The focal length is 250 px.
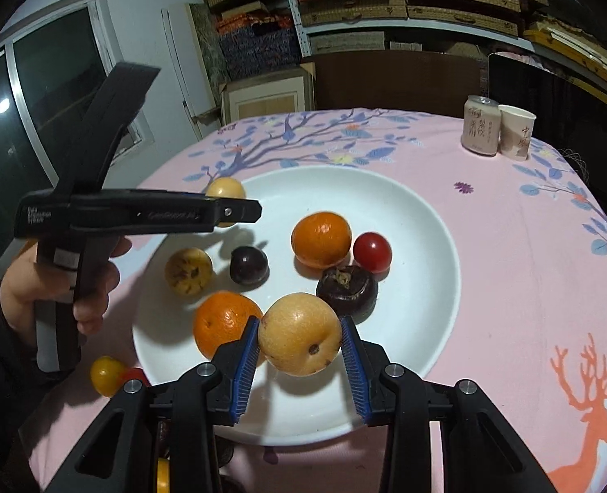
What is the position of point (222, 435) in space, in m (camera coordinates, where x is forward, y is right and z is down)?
(0.097, -0.042, 0.096)

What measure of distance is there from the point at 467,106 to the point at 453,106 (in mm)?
874

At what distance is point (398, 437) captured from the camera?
0.148 ft

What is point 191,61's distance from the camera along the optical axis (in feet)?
3.736

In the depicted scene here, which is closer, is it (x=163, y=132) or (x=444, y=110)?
(x=444, y=110)

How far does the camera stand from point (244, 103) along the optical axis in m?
1.336

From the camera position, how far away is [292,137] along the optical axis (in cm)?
45.7

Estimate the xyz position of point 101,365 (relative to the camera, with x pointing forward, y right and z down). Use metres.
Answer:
(0.137, -0.163, 0.093)

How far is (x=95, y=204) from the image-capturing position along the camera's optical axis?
87 mm

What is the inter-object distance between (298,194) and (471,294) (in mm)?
197

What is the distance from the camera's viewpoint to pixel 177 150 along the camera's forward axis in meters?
1.325

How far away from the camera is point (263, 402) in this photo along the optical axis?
0.132m

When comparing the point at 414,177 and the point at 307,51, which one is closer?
the point at 414,177

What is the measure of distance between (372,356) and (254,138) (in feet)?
1.649

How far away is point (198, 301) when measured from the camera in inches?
7.90

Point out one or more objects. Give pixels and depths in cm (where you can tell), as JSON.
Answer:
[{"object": "red cherry tomato", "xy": [372, 252], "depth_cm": 17.3}, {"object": "spotted loquat", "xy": [189, 270], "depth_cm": 18.6}, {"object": "pink can", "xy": [480, 125], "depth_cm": 28.4}, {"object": "yellow cherry tomato", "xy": [106, 375], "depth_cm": 13.3}, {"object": "paper cup", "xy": [515, 132]}]

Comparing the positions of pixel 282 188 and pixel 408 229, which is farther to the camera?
pixel 282 188

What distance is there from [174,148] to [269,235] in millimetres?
1420
